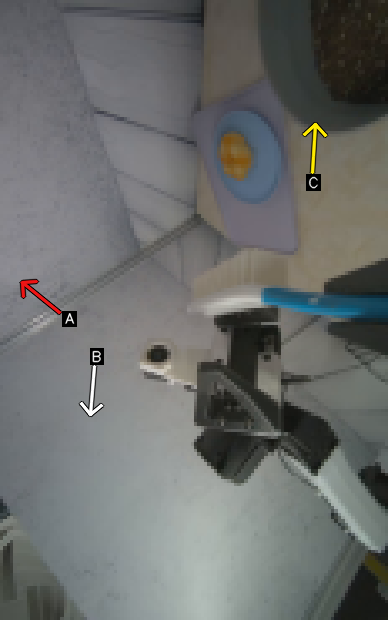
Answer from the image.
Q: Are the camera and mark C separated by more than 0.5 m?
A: nope
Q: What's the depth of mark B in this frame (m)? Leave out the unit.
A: 0.623
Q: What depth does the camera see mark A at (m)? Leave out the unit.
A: 0.620
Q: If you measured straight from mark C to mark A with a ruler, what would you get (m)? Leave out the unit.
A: 0.721
